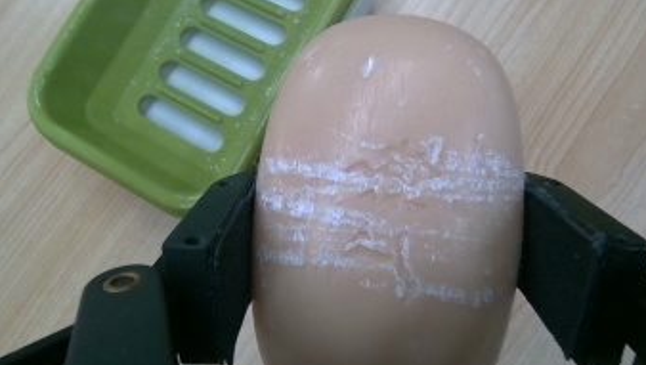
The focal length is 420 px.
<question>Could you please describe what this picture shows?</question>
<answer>A black gripper is holding a beige bar of soap with white, cracked marks across it, beside a green slotted soap dish on a light wood-grain surface.</answer>
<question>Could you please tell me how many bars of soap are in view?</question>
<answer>There is one bar of soap.</answer>
<question>How far away does the surface at 610,18 sit from the point where this was shot?</question>
<answer>Seen from the camera, the surface at 610,18 lies at a depth of 168 mm.</answer>
<question>Which is farther from the spot the photo was taken from, the surface at 203,268 or the green soap dish @ 115,88?</question>
<answer>Of the pair the surface at 203,268 and the green soap dish @ 115,88, the one farther out is the green soap dish @ 115,88.</answer>
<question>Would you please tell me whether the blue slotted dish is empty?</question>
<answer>The slotted dish is green, not blue, and looks empty.</answer>
